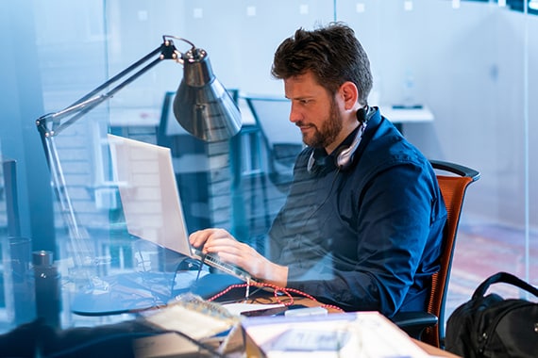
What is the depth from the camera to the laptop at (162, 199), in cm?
227.7
